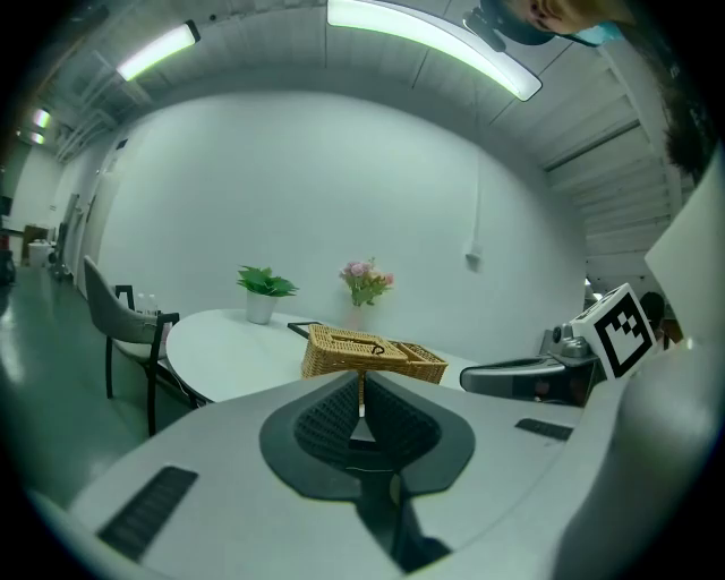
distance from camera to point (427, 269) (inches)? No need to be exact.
34
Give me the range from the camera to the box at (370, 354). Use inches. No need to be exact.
11
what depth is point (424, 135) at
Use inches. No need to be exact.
33
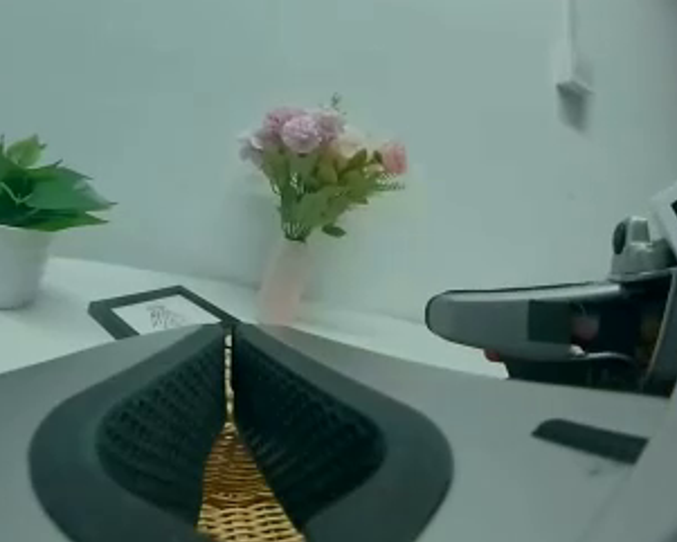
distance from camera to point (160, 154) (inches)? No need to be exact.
19
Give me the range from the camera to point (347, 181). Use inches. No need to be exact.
17
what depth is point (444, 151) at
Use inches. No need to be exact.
25
